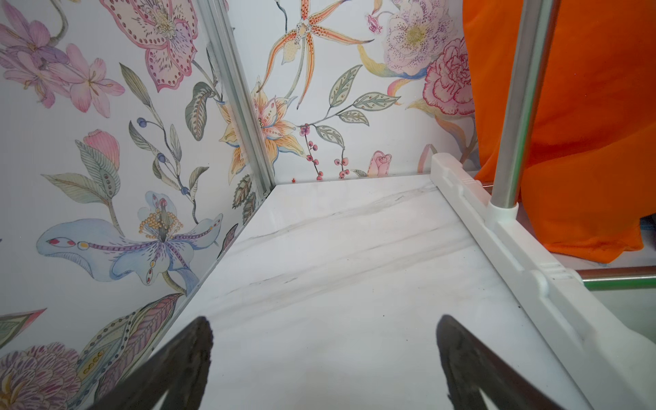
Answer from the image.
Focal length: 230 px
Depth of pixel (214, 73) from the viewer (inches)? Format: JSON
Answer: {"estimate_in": 17.5}
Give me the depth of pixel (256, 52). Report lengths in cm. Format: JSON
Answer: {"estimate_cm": 45.6}
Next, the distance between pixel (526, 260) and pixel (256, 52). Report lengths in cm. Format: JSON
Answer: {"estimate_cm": 51.7}
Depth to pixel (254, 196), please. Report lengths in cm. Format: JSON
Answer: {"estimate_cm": 55.9}
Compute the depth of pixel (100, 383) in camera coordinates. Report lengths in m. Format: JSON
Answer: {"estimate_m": 0.262}
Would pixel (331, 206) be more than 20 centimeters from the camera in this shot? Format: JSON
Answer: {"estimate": true}
